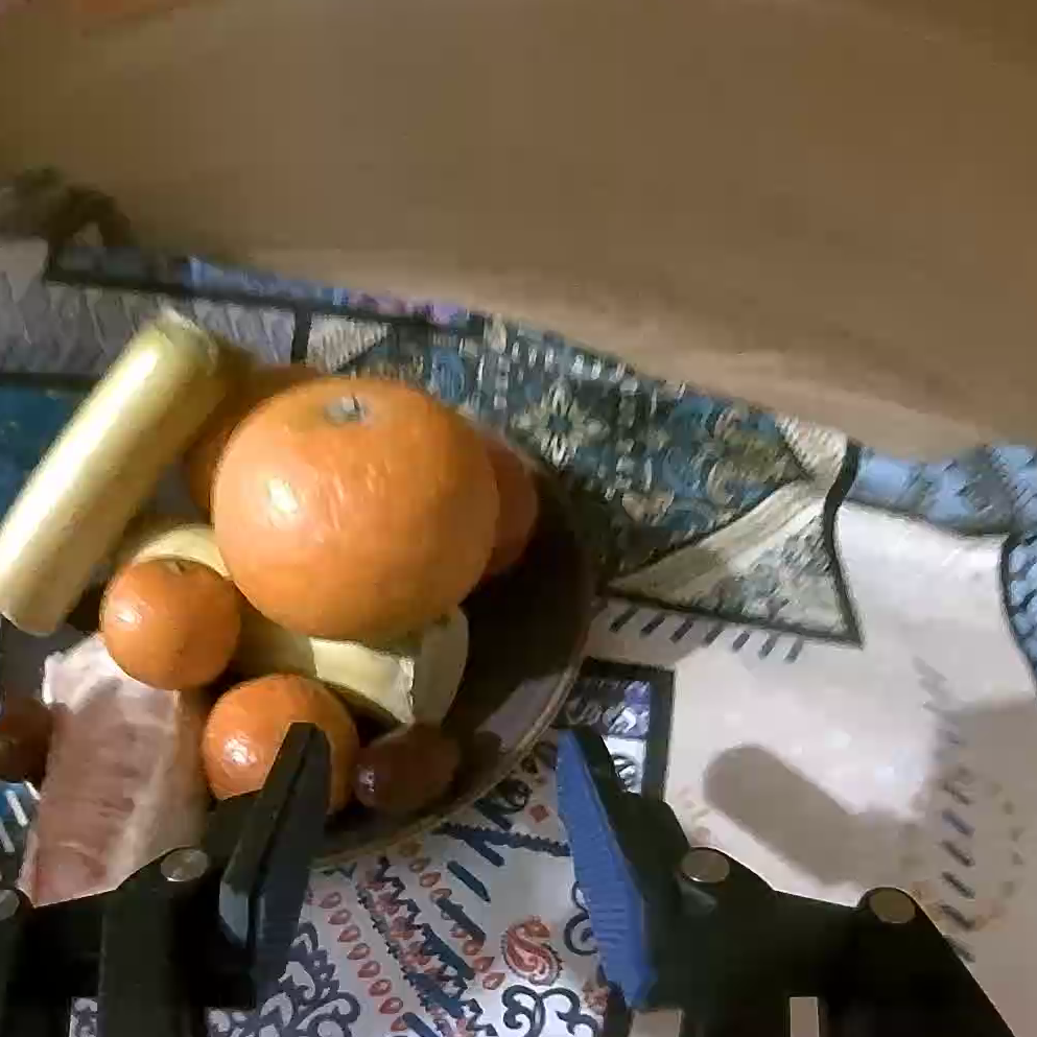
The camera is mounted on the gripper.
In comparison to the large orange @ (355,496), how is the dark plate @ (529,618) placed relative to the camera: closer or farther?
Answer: farther
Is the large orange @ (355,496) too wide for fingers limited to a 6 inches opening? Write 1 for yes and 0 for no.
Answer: 0
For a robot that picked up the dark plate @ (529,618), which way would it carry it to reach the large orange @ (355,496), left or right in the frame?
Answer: left
